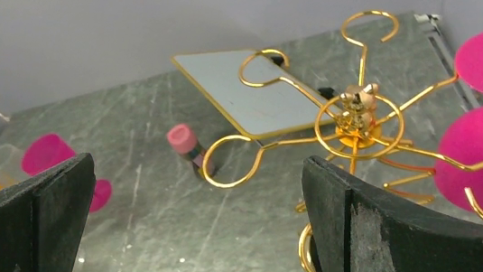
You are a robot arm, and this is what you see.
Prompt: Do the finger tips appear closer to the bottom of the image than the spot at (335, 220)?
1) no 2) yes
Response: 1

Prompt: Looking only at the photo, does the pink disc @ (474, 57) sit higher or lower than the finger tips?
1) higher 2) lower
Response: 1

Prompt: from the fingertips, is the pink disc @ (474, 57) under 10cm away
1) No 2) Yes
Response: 1

